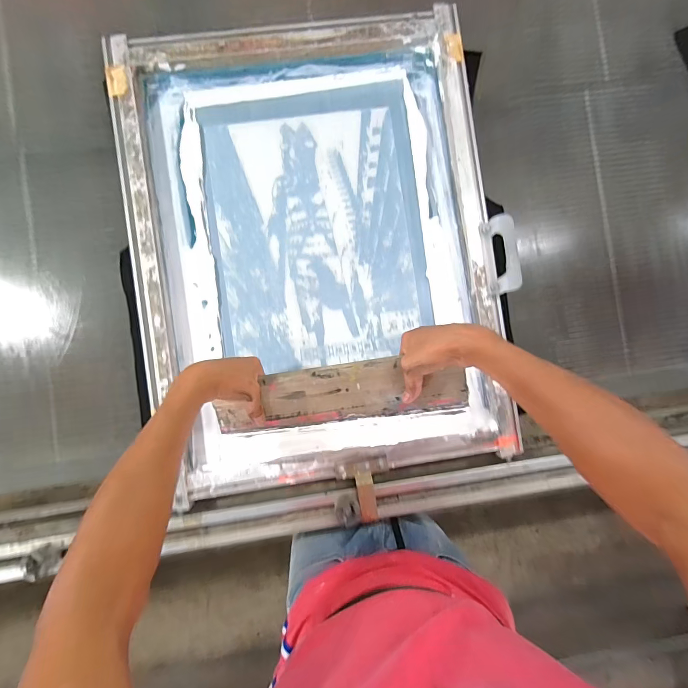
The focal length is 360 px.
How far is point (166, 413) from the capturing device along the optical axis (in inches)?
15.58

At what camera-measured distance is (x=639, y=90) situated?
0.62 m

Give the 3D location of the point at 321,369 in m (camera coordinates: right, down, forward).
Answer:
(-0.030, 0.034, 0.485)

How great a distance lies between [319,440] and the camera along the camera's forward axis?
0.51m

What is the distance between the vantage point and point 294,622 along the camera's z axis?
1.571ft

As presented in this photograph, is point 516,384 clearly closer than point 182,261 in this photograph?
Yes

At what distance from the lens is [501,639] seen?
12.43 inches

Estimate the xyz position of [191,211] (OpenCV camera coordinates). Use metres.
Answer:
(-0.246, -0.213, 0.589)

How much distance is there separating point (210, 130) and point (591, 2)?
676mm

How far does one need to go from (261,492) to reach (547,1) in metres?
0.95

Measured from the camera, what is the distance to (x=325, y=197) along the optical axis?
0.60 meters

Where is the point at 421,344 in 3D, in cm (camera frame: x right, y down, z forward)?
(9.2, 0.0, 43.4)

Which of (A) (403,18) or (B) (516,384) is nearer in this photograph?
(B) (516,384)

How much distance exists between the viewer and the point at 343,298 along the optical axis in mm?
601

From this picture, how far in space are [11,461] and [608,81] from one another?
45.48 inches

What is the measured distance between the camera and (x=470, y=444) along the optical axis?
1.881 feet

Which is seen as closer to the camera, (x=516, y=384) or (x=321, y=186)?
(x=516, y=384)

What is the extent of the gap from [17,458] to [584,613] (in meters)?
1.72

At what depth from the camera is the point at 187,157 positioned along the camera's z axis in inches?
23.12

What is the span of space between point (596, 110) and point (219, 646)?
5.749 feet

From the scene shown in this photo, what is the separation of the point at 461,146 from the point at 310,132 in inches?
9.73
